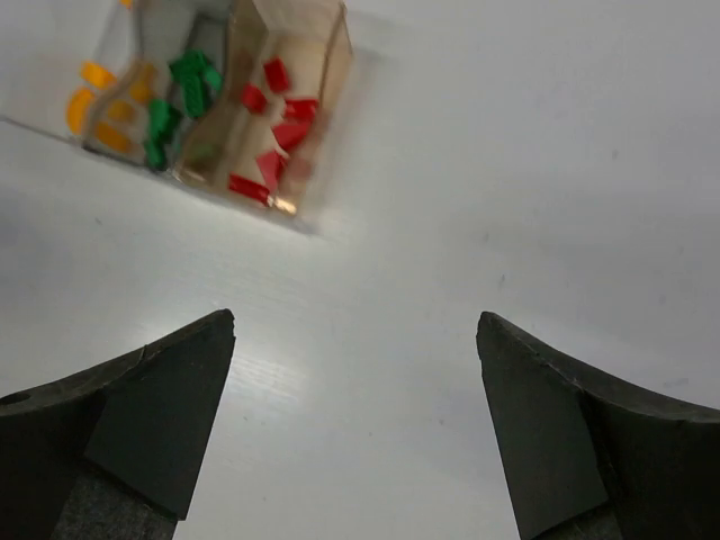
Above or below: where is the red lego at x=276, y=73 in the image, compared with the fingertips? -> above
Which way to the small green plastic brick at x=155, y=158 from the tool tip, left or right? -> left
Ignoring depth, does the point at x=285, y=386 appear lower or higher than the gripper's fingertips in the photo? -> lower
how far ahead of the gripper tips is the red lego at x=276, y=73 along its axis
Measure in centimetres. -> 28.3 centimetres
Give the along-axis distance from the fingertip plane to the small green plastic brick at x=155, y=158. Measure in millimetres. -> 234 millimetres
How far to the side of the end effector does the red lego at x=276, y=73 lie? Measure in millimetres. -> 76 millimetres left
